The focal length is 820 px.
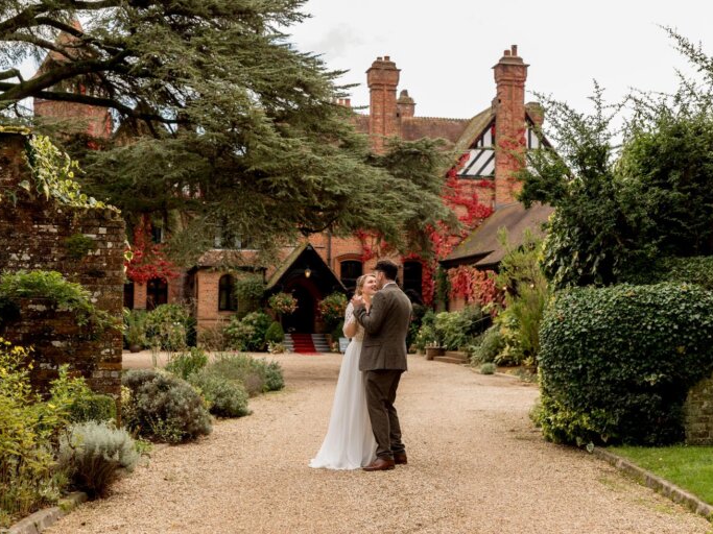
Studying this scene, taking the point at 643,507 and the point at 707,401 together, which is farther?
the point at 707,401

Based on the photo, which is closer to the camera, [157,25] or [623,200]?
[623,200]

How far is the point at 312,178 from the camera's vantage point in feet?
55.2

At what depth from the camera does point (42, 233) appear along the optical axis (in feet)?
27.5

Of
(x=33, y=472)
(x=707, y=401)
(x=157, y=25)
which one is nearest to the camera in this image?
(x=33, y=472)

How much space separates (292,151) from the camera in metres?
16.8

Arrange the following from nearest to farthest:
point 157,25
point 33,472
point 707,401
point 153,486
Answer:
point 33,472, point 153,486, point 707,401, point 157,25

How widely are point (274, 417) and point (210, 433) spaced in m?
2.09

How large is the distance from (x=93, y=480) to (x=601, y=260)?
665cm

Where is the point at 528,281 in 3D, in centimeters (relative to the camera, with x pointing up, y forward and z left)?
(-34, 1985, -419)

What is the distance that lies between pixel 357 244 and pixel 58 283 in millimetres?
26964

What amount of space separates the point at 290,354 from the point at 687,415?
2158cm

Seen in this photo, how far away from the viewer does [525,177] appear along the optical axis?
10.4 metres

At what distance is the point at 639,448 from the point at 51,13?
15365 mm

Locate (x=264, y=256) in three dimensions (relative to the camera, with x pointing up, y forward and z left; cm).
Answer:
(24, 1771, 199)

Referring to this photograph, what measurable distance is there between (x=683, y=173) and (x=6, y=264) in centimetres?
791

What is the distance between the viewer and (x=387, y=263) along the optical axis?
7942mm

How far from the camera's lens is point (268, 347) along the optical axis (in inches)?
1183

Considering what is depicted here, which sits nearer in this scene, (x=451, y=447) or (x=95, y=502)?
(x=95, y=502)

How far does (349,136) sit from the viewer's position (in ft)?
66.6

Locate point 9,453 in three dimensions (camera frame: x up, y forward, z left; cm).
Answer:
(-129, 566, 240)

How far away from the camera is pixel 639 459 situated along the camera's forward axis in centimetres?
808

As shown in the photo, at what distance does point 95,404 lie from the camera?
7937 millimetres
